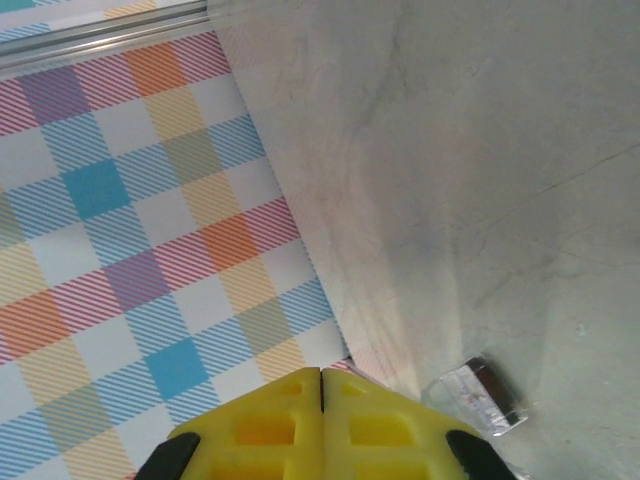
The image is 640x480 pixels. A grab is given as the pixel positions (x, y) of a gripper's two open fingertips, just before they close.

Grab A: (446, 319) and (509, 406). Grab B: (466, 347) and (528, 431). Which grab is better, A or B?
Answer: B

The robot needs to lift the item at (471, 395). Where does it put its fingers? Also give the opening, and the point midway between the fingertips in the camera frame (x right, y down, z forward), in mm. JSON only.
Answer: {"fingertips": [[457, 349], [522, 436]], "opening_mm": 84, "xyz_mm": [153, 132, 345]}

